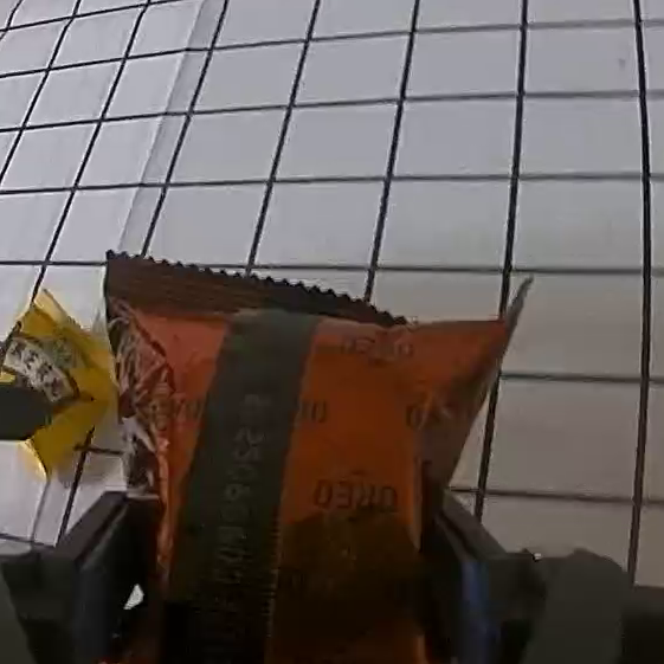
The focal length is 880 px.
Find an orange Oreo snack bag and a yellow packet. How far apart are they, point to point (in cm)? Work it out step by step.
Orange Oreo snack bag: at (296, 423), depth: about 11.7 cm
Yellow packet: at (46, 353), depth: about 29.1 cm
Difference in the image plane: about 8.1 cm
Depth difference = 29.1 - 11.7 = 17.4 cm
Total distance = sqrt(difference in the image plane^2 + depth difference^2) = sqrt(8.1^2 + 17.4^2) = 19.2 cm
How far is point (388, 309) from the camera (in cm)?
29.6
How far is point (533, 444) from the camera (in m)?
0.256
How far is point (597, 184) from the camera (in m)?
0.291
